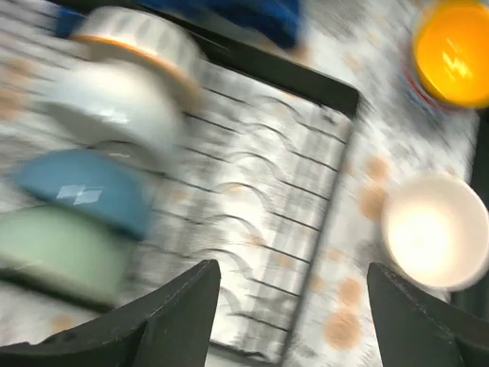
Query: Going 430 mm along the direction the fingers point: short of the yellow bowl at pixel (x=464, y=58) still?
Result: no
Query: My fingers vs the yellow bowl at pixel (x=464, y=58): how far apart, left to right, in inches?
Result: right by 7.3 in
